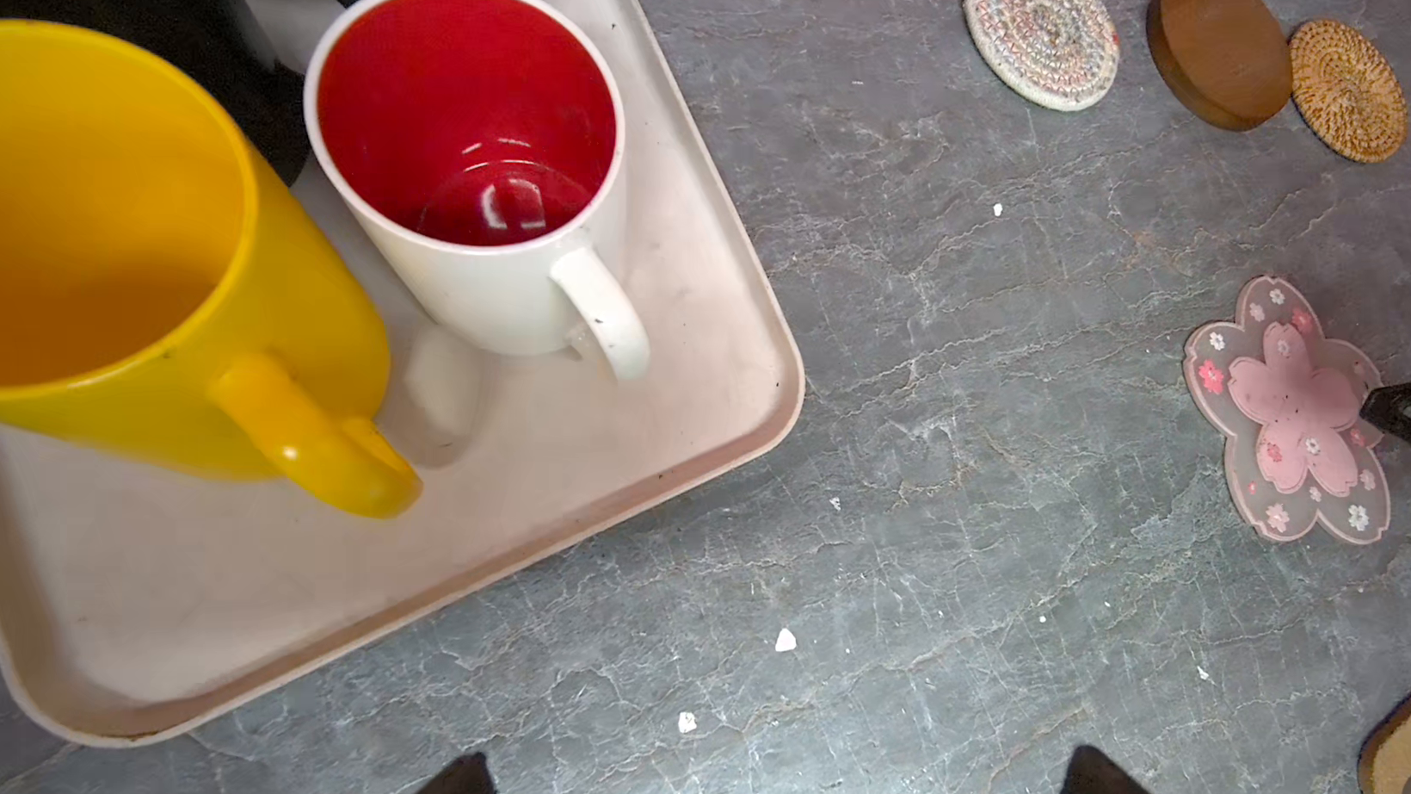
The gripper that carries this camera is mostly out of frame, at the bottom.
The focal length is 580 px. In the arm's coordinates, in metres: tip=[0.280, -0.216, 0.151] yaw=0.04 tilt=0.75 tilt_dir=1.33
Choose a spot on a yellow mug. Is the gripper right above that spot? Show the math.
Yellow mug: pixel (119, 234)
Going straight down, the gripper lands at: (680, 682)
Gap right in the picture ≈ -0.174 m
Gap up in the picture ≈ 0.128 m
Picture right, in the arm's axes = (cos(yaw), sin(yaw)) = (cos(0.04), sin(0.04)) = (0.999, 0.040)
Picture up, in the arm's axes = (-sin(yaw), cos(yaw)) = (-0.040, 0.999)
Move = gap right * picture right + gap up * picture up = -0.174 * (0.999, 0.040) + 0.128 * (-0.040, 0.999) = (-0.179, 0.121) m
Target = tip + move = (0.280, -0.216) + (-0.179, 0.121) = (0.101, -0.095) m
Length of the move = sqrt((-0.179)^2 + 0.121^2) = 0.216 m
Lined up (within 0.02 m)? 0.216 >= 0.02, so no
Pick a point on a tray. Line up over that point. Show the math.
Tray: pixel (583, 493)
Going straight down, the gripper lands at: (680, 682)
Gap right in the picture ≈ -0.040 m
Gap up in the picture ≈ 0.068 m
Picture right, in the arm's axes = (cos(yaw), sin(yaw)) = (cos(0.04), sin(0.04)) = (0.999, 0.040)
Picture up, in the arm's axes = (-sin(yaw), cos(yaw)) = (-0.040, 0.999)
Move = gap right * picture right + gap up * picture up = -0.040 * (0.999, 0.040) + 0.068 * (-0.040, 0.999) = (-0.043, 0.066) m
Target = tip + move = (0.280, -0.216) + (-0.043, 0.066) = (0.237, -0.150) m
Length of the move = sqrt((-0.043)^2 + 0.066^2) = 0.079 m
Already lined up (within 0.02 m)? 0.079 >= 0.02, so no
